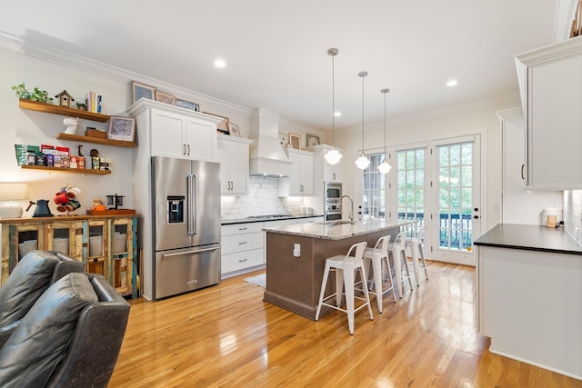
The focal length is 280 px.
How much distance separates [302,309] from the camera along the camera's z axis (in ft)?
9.69

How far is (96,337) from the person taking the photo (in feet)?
3.24

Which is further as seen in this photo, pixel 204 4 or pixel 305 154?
pixel 305 154

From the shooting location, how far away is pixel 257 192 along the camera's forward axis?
5555mm

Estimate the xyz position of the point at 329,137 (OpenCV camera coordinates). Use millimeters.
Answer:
(983, -1434, 7078)

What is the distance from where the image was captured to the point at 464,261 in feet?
16.4

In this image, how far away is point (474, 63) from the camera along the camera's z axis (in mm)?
3531

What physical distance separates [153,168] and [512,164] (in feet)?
15.3

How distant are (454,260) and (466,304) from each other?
2.14 m

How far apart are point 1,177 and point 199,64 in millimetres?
2477

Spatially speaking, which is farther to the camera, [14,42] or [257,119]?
[257,119]

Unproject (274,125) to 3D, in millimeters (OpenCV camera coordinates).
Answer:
(-334, -1354, 5527)

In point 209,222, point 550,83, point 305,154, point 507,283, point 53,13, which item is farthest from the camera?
point 305,154

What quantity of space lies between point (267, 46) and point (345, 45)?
87cm

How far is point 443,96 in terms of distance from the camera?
4648 millimetres

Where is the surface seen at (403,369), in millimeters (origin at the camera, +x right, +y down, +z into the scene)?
(821, 1283, 2035)

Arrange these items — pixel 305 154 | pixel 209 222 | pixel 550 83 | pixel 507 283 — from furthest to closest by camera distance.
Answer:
pixel 305 154
pixel 209 222
pixel 507 283
pixel 550 83

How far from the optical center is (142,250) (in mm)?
3568

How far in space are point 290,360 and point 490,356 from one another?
1.57 m

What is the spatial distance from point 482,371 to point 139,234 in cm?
378

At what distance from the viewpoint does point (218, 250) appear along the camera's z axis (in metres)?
4.00

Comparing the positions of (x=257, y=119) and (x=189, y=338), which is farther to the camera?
(x=257, y=119)

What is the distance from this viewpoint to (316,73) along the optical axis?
3789 mm
